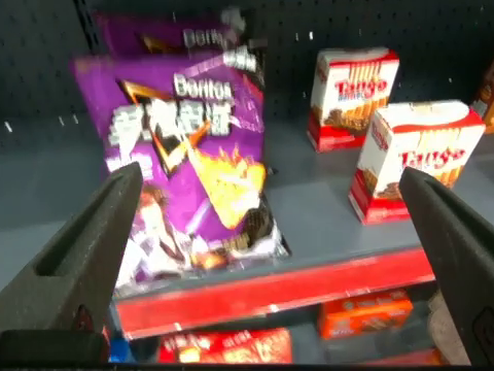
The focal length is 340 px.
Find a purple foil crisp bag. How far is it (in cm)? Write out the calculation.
Pixel: (174, 104)
Edge pixels: (163, 56), (205, 272)
Apparent size = √((205 − 163)² + (272 − 56)²) = 220 px
Actual size ≈ 21.8 cm
Depth = focal length × actual size ÷ apparent size = 340 × 21.8 ÷ 220 = 33.7 cm
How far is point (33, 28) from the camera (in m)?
0.425
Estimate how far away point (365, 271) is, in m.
0.387
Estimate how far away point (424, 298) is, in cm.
79.7
